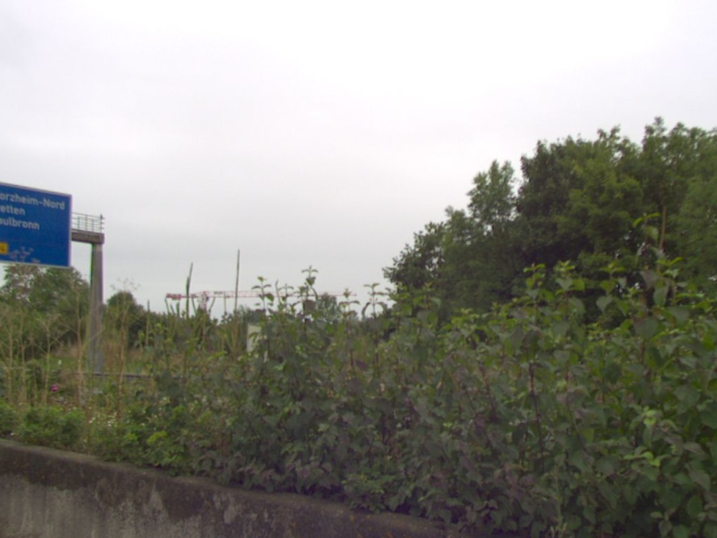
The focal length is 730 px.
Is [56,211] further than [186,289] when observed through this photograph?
Yes

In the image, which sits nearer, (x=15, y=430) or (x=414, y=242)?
(x=15, y=430)

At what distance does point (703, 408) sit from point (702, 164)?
30.6 meters

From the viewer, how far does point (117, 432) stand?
5732 mm

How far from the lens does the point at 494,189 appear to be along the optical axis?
36.1 m

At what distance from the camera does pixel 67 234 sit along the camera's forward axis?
42865 millimetres

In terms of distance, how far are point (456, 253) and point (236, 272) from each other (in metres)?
32.6

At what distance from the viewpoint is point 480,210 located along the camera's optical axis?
36.3m

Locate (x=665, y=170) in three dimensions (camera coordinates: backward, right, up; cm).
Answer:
(-3168, 1302, 400)

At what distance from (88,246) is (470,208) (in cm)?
2375

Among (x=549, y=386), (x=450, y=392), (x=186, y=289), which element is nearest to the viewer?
(x=549, y=386)

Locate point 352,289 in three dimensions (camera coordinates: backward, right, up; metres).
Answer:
(-3.52, -0.03, -0.10)

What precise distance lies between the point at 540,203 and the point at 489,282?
4275mm

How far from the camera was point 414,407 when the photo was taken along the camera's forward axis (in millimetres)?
3466

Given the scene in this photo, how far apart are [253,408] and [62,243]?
4214 cm

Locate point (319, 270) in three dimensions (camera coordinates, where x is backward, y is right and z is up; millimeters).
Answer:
(-3878, -204, -9)

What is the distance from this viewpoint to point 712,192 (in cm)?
2696

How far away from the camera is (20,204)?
134ft

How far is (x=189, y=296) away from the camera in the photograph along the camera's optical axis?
4886mm

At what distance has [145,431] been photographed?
5.81 m

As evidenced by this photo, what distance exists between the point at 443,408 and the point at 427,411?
234 millimetres

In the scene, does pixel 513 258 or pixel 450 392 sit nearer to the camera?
pixel 450 392

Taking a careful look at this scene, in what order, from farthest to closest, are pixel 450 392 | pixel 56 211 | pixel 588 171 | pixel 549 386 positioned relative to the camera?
pixel 56 211 → pixel 588 171 → pixel 450 392 → pixel 549 386
